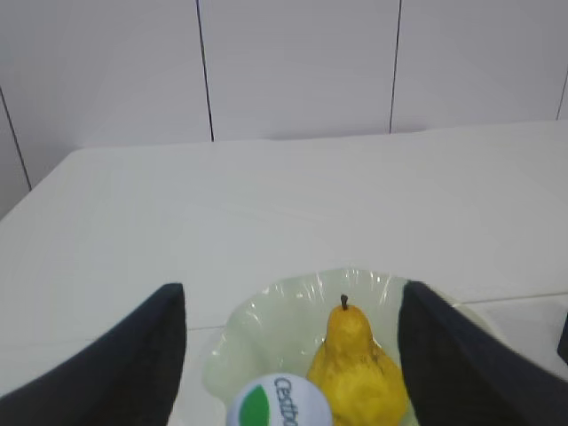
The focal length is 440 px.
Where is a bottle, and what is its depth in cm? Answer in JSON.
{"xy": [282, 399], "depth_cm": 13.5}
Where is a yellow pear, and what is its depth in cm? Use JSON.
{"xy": [359, 381], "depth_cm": 29.0}
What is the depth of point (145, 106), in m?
0.920
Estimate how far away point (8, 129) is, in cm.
91.4
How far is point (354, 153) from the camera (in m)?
0.864
